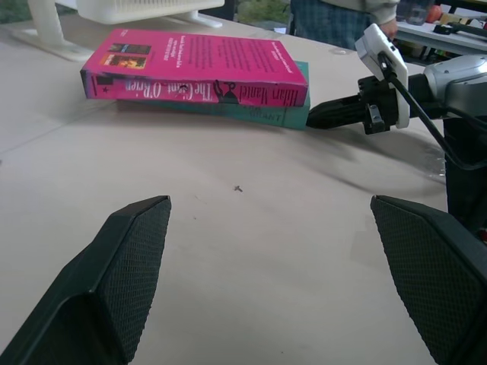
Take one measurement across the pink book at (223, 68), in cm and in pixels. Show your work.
True size ≈ 23.5 cm
Opposite edges: (87, 62), (301, 72)
Apparent size = sqrt((301 - 87)^2 + (72 - 62)^2) = 214 px
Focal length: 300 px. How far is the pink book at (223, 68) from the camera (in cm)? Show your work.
Depth = focal length * true size / apparent size = 300 * 23.5 / 214 = 32.9 cm
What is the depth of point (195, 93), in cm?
31.6
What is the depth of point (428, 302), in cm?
7.1
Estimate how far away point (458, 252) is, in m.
0.063
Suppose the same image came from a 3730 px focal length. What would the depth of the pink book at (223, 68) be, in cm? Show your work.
Depth = focal length * true size / apparent size = 3730 * 23.5 / 214 = 409.6 cm
